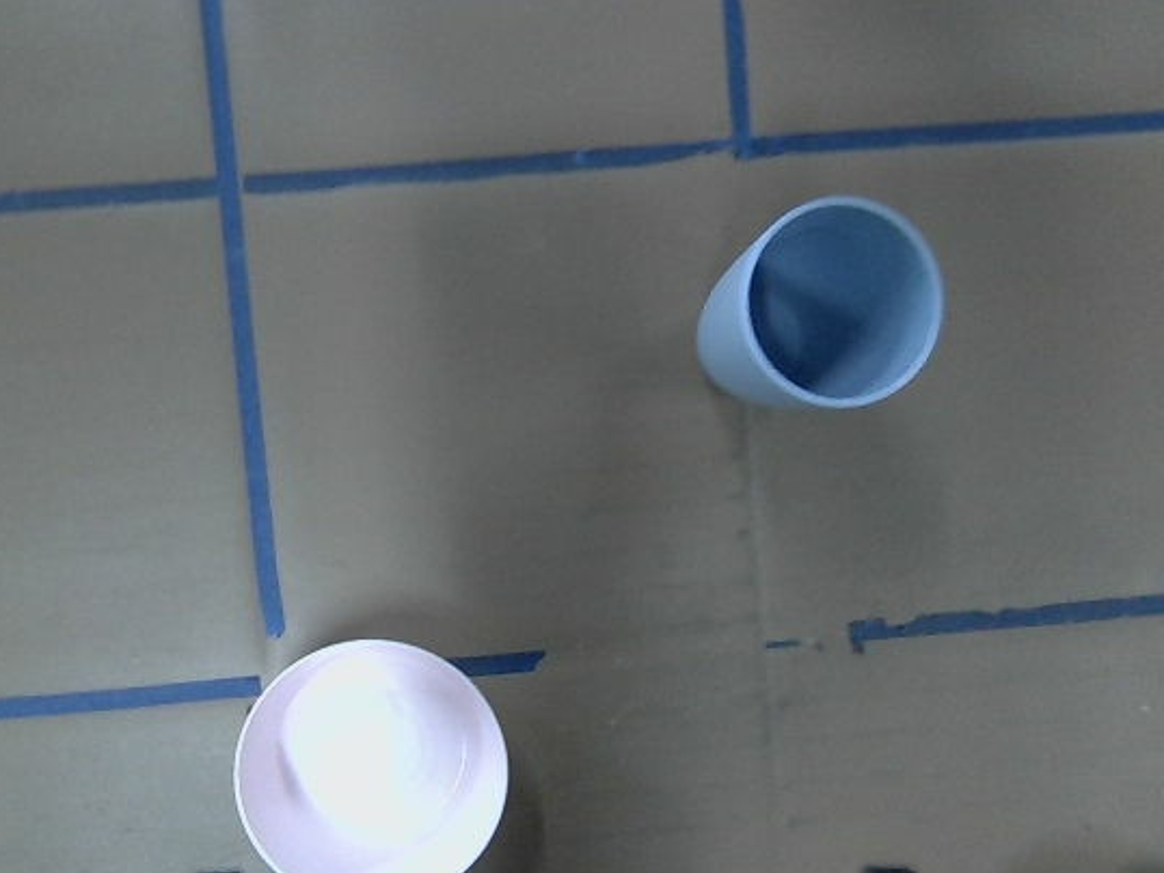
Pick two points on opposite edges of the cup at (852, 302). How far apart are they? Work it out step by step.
Physical span ≈ 9.4 cm
Opposite edges: (707, 302), (942, 302)
Span in the image = 942 − 707 = 235 px
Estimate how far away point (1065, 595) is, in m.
0.487
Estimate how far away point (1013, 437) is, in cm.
48.3
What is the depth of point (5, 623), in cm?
47.2
